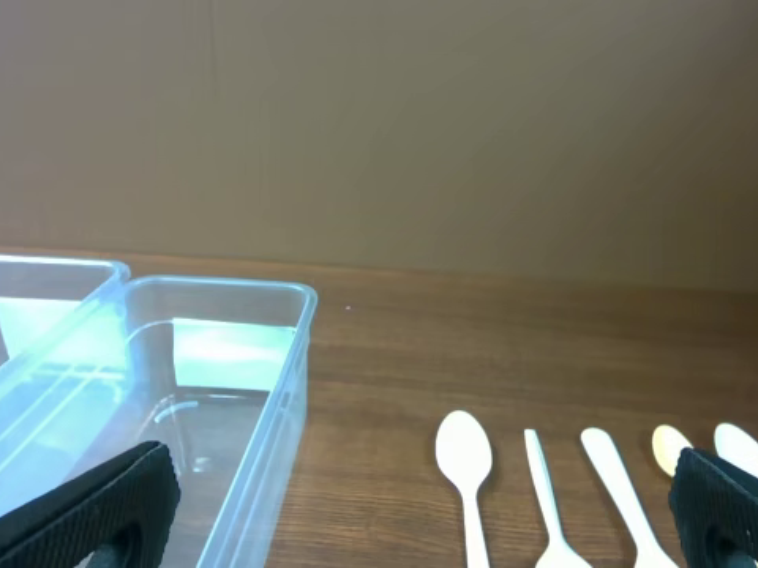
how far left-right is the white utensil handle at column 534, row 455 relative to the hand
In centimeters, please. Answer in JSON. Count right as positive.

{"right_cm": 7.7}

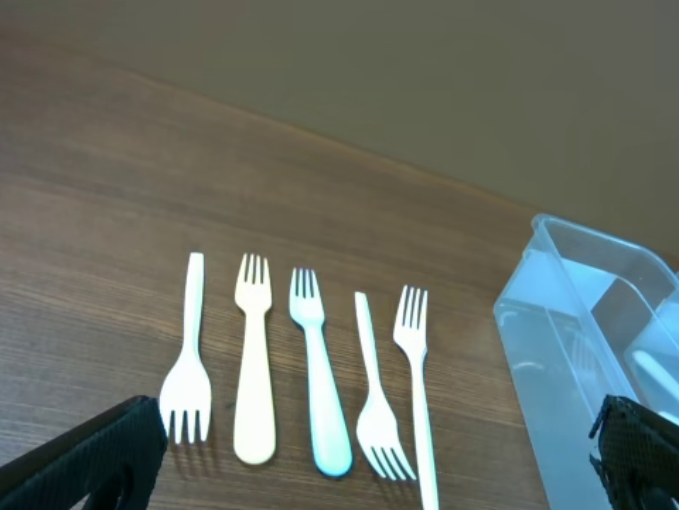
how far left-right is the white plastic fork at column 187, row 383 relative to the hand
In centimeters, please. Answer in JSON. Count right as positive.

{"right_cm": -11.1}

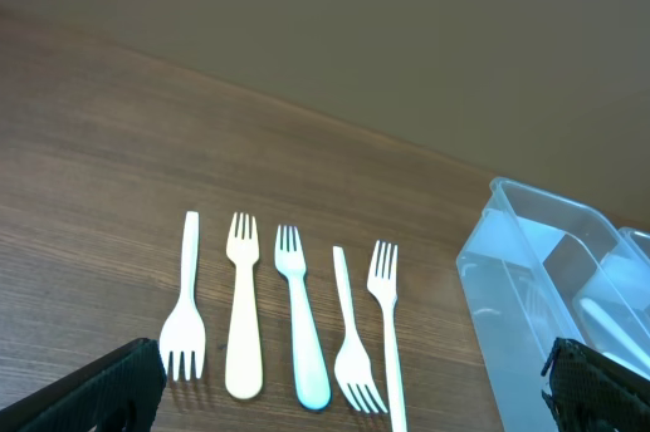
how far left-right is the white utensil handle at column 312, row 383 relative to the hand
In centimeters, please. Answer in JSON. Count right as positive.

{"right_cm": -3.0}

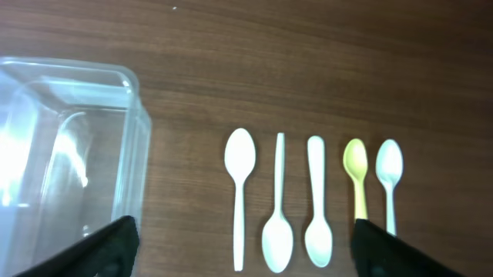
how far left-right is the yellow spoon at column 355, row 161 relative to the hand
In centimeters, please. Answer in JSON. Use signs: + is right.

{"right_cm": 14.4}

